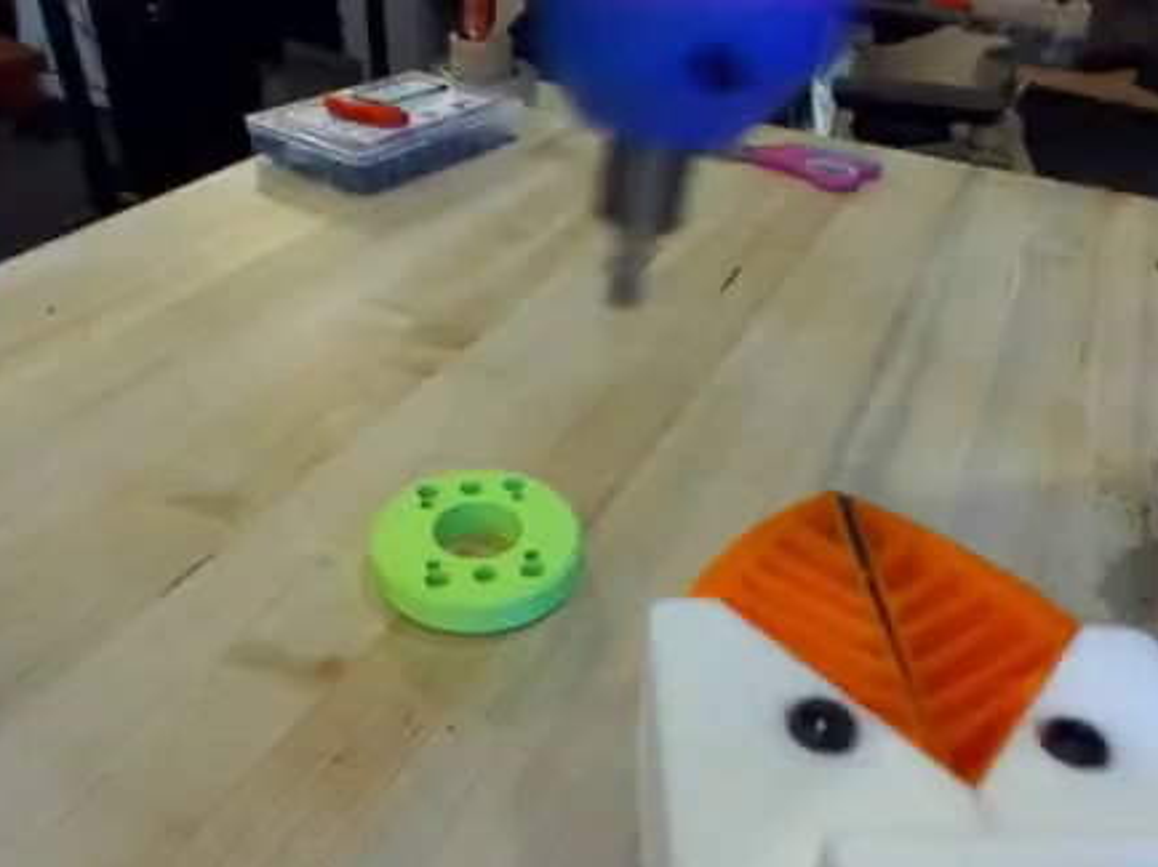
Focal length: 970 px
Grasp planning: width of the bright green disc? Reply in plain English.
The span of the bright green disc from edge to edge is 8.7 centimetres.
